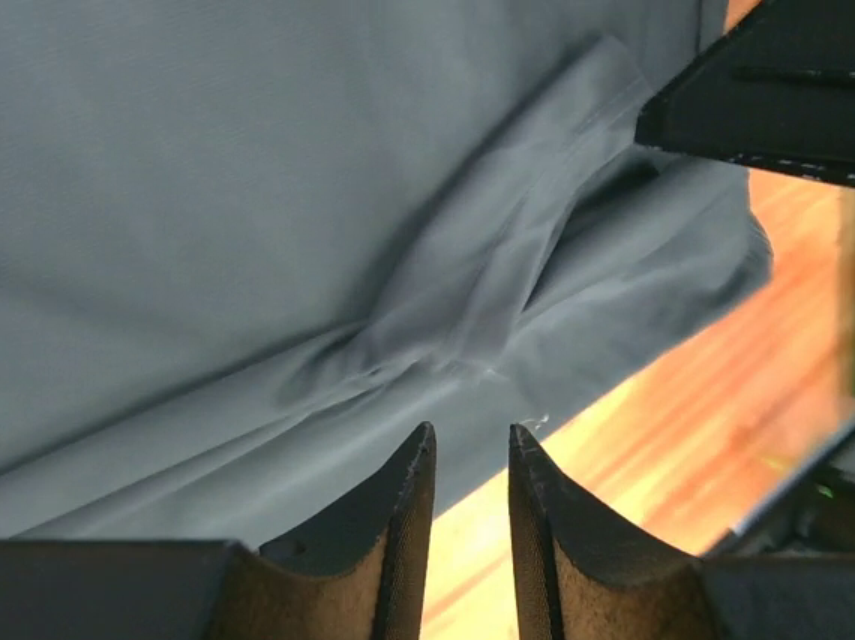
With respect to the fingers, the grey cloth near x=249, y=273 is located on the left.
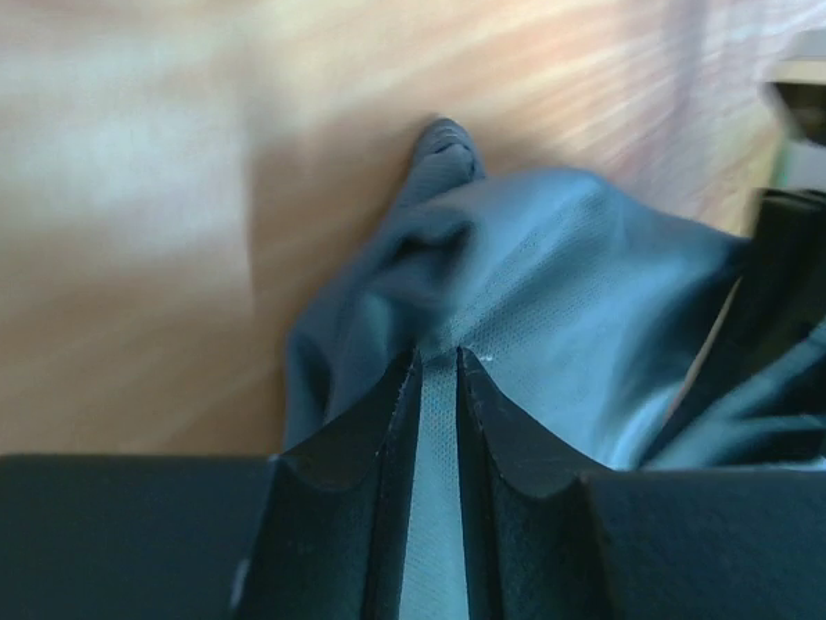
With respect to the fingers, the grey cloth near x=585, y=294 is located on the right.
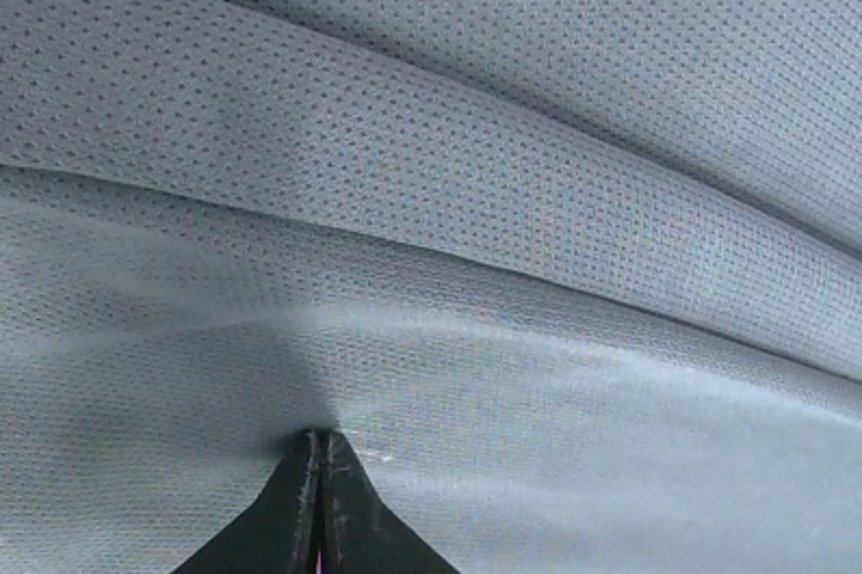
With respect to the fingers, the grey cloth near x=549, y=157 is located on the right.
